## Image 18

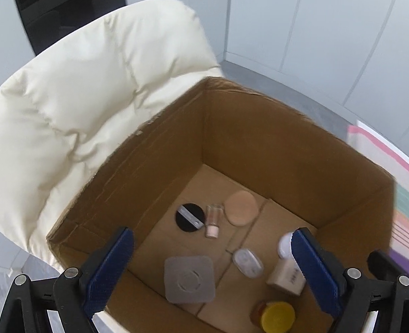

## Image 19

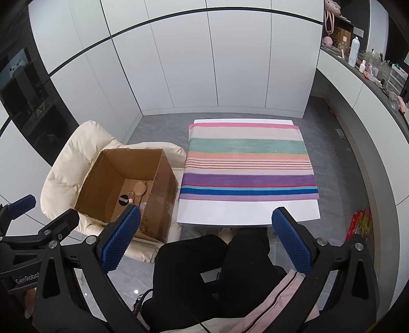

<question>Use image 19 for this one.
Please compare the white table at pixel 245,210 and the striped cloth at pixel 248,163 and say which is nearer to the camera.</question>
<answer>white table</answer>
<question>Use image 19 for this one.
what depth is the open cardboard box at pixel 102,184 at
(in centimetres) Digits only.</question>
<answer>55.6</answer>
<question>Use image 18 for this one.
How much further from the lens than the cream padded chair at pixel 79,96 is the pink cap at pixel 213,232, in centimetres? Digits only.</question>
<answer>7.9</answer>
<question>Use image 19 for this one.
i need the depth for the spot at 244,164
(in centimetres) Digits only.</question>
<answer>64.0</answer>
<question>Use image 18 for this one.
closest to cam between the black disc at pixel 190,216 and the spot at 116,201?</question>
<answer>spot at 116,201</answer>
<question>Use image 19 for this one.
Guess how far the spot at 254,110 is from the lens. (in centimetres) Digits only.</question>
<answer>147.0</answer>
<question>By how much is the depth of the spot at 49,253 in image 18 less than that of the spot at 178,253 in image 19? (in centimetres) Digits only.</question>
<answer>20.0</answer>
